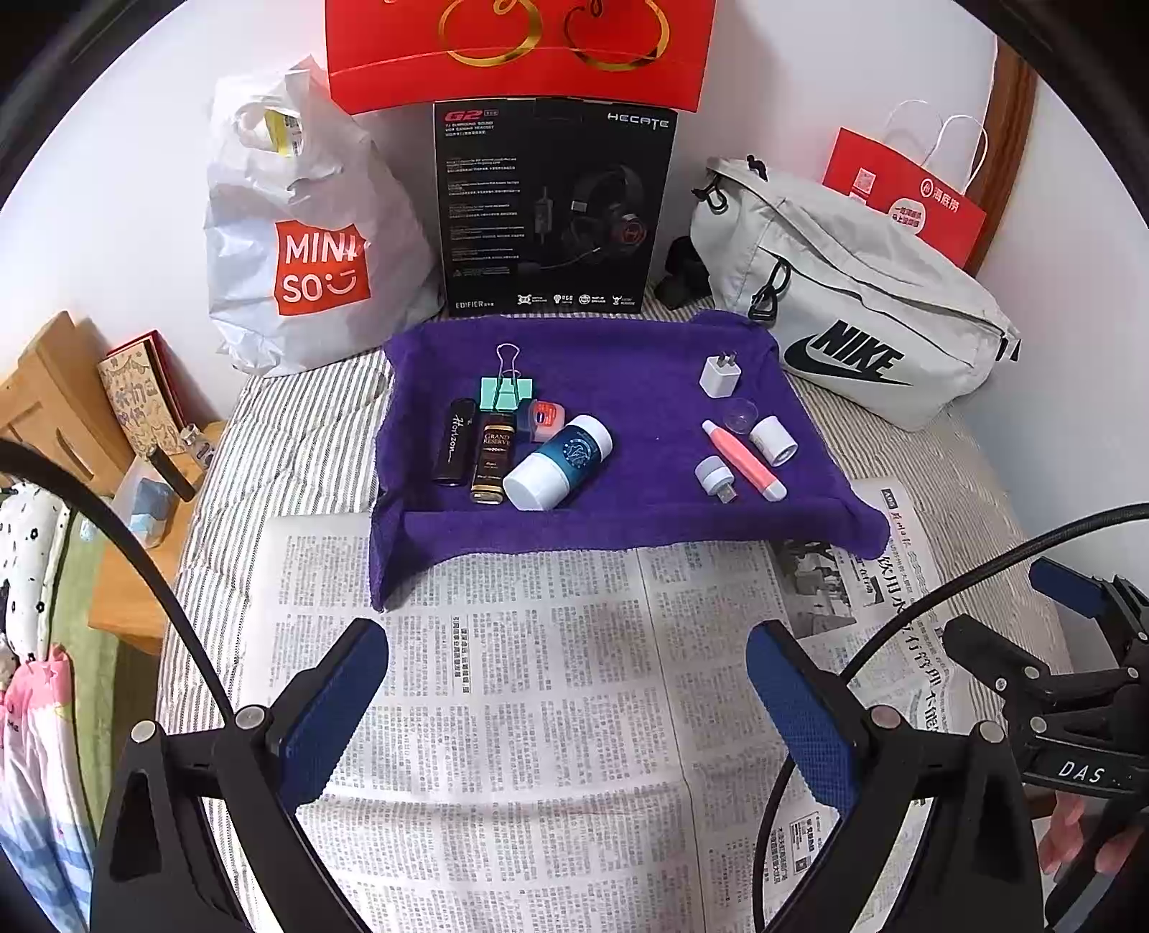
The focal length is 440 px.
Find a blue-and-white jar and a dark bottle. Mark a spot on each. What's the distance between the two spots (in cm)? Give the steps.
Blue-and-white jar: pixel (559, 463), depth ~ 27.8 cm
Dark bottle: pixel (492, 460), depth ~ 30.7 cm
Gap in the image plane ~ 4.7 cm
Depth gap = 30.7 - 27.8 = 2.9 cm
Distance = sqrt(gap in the image plane**2 + depth gap**2) = sqrt(4.7**2 + 2.9**2) = 5.5 cm
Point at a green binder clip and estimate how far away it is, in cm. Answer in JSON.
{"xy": [507, 388], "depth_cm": 34.1}
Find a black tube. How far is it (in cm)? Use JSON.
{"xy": [453, 449], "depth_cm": 30.9}
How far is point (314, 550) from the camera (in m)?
0.268
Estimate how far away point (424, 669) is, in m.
0.237
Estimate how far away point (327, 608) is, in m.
0.249
